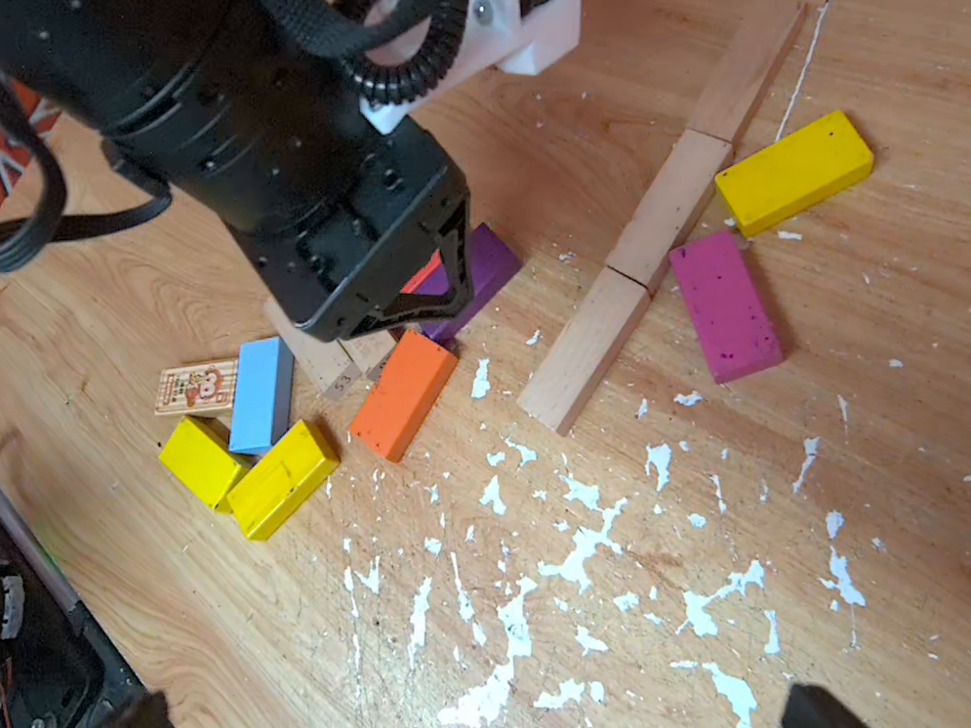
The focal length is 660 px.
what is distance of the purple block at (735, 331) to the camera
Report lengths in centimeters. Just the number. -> 28.3
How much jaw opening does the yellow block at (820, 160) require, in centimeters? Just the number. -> 3.2
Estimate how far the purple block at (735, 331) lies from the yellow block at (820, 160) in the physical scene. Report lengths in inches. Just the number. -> 3.3
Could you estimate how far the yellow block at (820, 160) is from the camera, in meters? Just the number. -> 0.293
